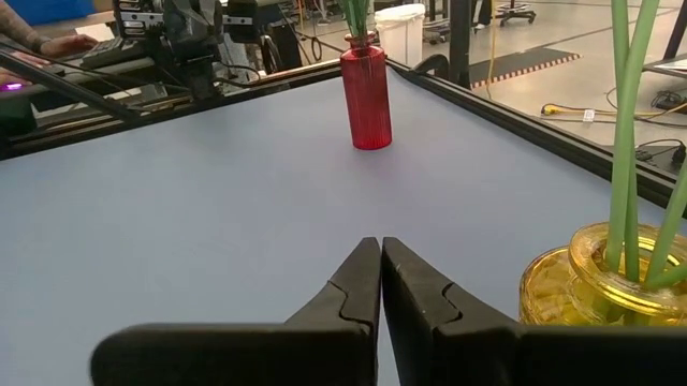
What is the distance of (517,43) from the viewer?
388.6cm

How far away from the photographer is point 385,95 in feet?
1.38

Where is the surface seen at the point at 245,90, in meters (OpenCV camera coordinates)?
(-0.206, -0.208, 0.694)

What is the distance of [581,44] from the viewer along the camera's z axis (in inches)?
147.27

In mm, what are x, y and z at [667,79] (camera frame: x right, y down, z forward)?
(2479, -894, 2690)

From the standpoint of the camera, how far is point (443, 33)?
4.38m

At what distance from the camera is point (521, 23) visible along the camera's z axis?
453.4 centimetres

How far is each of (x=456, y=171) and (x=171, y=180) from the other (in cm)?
34.9

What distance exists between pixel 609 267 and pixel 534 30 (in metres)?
5.05

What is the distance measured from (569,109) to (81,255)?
2.95 m

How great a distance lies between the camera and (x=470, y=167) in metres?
0.37

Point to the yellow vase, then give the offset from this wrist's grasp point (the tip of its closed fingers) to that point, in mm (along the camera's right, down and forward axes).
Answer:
(601, 284), offset (79, 13, 13)

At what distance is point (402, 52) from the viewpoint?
11.485 feet

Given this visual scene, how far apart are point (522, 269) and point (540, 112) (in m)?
2.73

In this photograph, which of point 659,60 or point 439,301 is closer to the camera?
point 439,301

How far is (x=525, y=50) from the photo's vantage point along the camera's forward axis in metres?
3.68

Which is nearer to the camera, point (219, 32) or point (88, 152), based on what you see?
point (219, 32)

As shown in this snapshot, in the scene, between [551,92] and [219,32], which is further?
[551,92]
